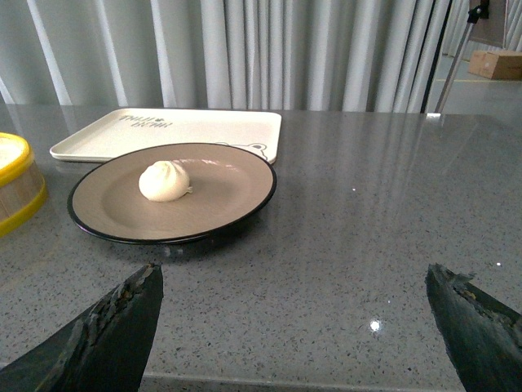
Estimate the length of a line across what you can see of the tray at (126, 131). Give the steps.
Physical span ≈ 38.4 cm
Opposite edges: (72, 135), (278, 136)
Apparent span = √((278 - 72)² + (136 - 135)²) = 206 px
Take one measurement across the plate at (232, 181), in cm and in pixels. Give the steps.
Physical span ≈ 21.7 cm
Opposite edges: (70, 193), (273, 193)
Apparent span = 273 - 70 = 203 px
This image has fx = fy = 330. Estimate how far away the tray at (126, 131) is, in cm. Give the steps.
Distance = focal length · physical span / apparent span = 330 · 38.4 / 206 = 61.5 cm
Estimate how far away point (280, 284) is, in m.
0.298
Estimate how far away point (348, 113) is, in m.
0.758
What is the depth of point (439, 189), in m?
0.451
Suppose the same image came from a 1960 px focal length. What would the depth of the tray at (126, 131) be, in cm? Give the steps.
Distance = focal length · physical span / apparent span = 1960 · 38.4 / 206 = 365.4 cm
